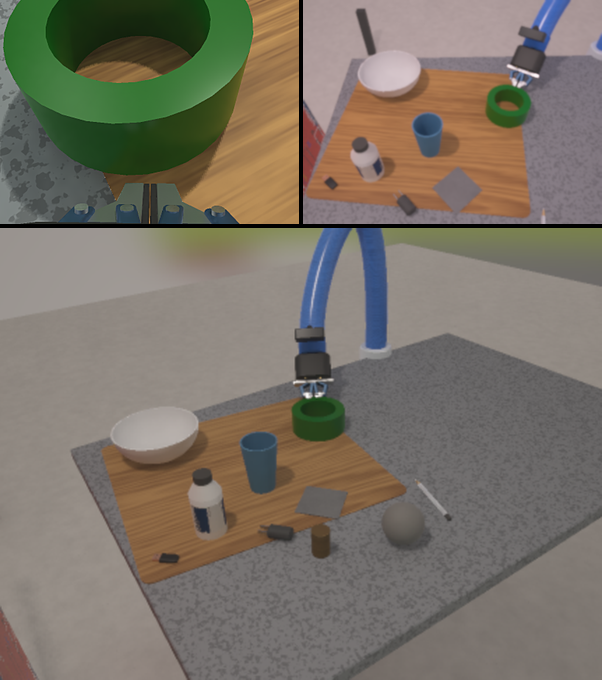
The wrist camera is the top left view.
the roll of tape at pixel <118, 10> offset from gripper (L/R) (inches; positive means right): -0.7
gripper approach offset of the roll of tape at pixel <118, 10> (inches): 3.1
